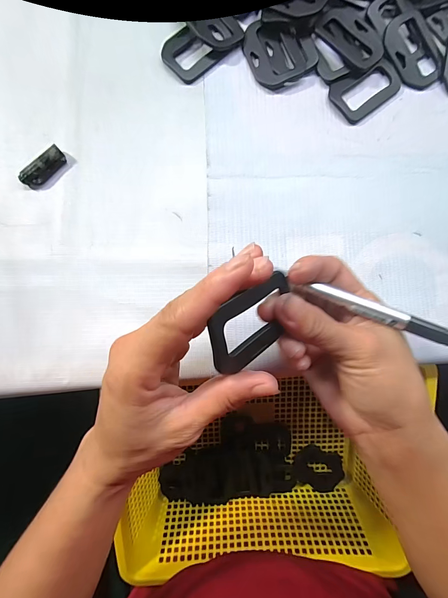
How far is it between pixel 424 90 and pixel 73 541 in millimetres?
427

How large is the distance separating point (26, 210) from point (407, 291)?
318 mm

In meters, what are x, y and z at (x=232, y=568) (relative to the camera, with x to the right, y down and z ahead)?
(0.008, 0.233, 0.265)

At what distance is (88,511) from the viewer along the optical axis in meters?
0.175

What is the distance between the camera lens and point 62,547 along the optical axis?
0.178m

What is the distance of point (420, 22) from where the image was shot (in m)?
0.260

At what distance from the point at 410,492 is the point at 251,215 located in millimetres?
217

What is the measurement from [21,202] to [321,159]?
0.817ft

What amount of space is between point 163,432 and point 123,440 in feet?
0.065

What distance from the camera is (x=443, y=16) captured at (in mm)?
268

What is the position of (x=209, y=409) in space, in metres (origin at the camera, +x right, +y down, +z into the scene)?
(-0.007, 0.055, 0.154)

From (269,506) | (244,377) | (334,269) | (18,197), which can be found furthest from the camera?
(269,506)

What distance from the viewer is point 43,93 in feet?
0.836

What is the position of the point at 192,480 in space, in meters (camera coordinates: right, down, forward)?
(-0.039, 0.220, 0.371)

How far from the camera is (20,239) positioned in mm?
244

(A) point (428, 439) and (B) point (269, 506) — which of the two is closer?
(A) point (428, 439)

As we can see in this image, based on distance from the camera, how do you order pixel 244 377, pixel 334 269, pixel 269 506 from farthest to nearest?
pixel 269 506 > pixel 334 269 > pixel 244 377

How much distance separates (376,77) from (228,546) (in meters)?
0.488

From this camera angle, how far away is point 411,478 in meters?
0.177

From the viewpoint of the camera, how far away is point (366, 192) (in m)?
0.256

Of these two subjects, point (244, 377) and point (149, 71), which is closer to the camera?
point (244, 377)

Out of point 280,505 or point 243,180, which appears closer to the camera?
point 243,180

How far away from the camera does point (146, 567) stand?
32.2 centimetres
